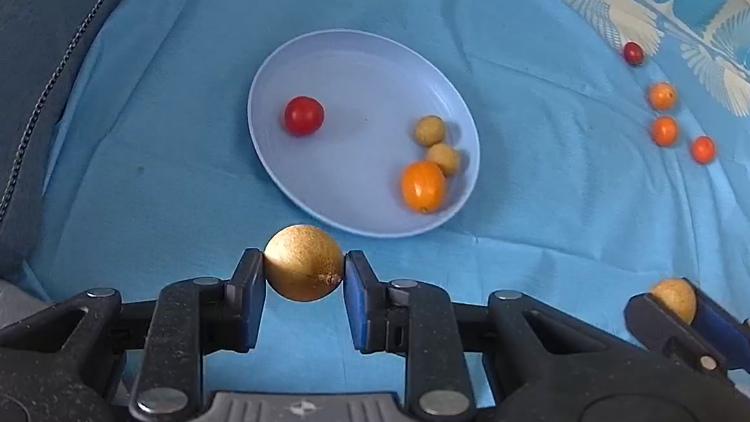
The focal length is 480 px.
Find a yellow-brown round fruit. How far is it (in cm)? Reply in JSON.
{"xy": [304, 262], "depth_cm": 13.2}
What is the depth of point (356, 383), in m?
0.28
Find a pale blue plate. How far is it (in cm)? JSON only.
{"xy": [371, 85], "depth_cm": 40.9}
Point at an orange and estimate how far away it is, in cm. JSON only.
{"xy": [421, 178], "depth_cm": 34.4}
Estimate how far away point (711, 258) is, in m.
0.39
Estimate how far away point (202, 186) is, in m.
0.33
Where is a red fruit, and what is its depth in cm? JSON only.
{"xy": [304, 114], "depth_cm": 35.7}
